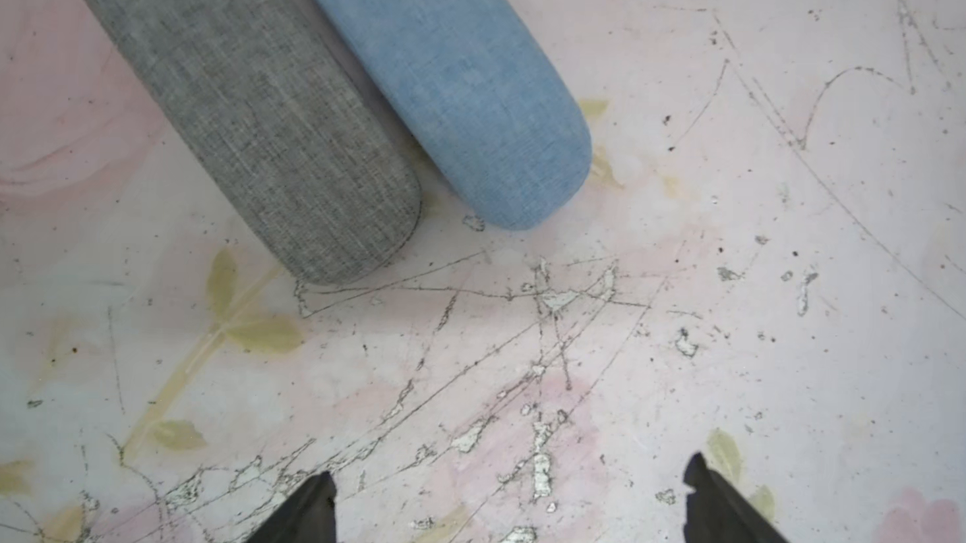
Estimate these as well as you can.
For alignment with the grey case at 238,83, the direction of travel is left.
The straight-line distance between the gripper tips and the blue case at 429,42 is 14 cm.
Relative to the camera, the grey case at 238,83 sits at a depth of 16 cm.
